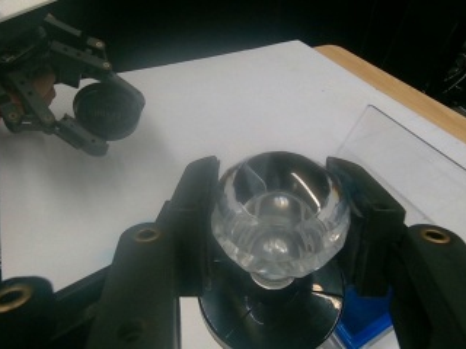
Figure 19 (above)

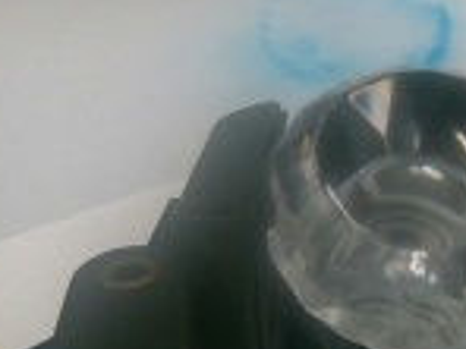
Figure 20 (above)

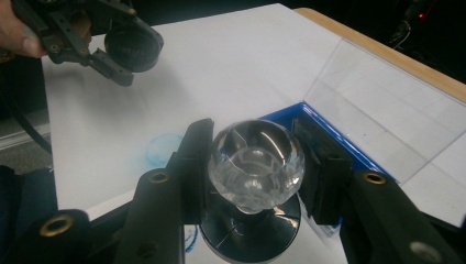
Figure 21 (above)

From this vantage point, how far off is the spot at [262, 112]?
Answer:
11.8 in
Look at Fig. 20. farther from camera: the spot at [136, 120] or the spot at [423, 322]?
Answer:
the spot at [136, 120]
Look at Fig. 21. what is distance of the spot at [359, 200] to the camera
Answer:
2.5 in
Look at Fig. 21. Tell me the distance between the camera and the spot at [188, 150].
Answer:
3.1 in
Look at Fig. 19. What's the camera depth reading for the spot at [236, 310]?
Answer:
3.6 in
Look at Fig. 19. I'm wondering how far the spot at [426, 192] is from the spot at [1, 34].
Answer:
13.3 in
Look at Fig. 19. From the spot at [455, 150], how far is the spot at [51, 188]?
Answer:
17.8 in
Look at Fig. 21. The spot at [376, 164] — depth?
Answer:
9.0 in
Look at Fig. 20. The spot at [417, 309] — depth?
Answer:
3.0 in
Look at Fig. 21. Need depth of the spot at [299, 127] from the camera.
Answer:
3.8 in
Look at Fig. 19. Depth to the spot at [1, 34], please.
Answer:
9.3 in
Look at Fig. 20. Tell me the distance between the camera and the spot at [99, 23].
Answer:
7.1 in
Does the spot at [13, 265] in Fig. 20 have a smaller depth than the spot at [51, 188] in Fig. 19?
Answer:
yes
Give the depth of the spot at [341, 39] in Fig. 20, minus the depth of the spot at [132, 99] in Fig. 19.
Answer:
-4.7 in
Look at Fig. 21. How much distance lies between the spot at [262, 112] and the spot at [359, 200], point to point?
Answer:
9.4 in
